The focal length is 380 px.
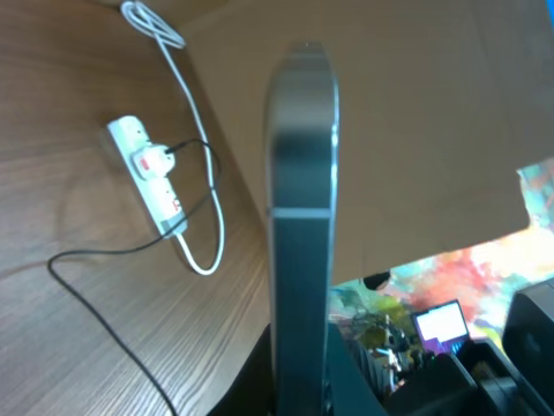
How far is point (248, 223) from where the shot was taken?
96.3 cm

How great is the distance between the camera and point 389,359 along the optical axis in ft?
6.974

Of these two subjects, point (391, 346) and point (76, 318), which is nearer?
point (76, 318)

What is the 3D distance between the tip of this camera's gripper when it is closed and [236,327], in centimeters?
69.2

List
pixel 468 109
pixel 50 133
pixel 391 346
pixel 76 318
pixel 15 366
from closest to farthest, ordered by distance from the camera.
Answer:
pixel 15 366
pixel 76 318
pixel 50 133
pixel 468 109
pixel 391 346

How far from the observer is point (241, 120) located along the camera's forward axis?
982 millimetres

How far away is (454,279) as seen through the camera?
8.136 ft

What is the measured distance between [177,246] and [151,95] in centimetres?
30.7

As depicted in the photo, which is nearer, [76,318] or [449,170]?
[76,318]

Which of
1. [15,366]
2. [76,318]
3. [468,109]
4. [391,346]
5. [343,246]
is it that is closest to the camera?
[15,366]

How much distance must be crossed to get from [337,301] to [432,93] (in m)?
1.994

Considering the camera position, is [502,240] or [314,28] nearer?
[314,28]

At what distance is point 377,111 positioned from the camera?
892 mm

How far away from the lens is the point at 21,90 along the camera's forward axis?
0.480 metres

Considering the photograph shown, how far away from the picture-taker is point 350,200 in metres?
0.971

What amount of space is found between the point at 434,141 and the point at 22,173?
2.667 feet

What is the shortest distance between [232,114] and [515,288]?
240.6cm

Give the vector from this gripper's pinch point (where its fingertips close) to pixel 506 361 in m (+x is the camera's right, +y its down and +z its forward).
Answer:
(0.102, 0.038, 0.073)

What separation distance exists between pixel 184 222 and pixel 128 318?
198mm

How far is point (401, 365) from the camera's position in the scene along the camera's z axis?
2099 mm

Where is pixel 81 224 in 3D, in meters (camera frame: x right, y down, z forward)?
(-0.250, 0.022, 0.496)

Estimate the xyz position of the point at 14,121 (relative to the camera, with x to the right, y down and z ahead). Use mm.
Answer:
(-307, -101, 458)

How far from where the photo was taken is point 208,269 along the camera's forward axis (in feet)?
2.370

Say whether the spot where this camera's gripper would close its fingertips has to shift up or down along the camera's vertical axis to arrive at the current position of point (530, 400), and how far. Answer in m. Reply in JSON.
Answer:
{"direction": "down", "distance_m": 0.046}

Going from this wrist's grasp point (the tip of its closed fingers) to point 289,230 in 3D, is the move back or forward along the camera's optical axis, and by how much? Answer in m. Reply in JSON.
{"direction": "back", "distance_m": 0.039}

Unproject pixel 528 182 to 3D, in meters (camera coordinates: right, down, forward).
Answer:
(1.612, -0.167, 2.277)

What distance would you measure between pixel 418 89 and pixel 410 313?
2072 millimetres
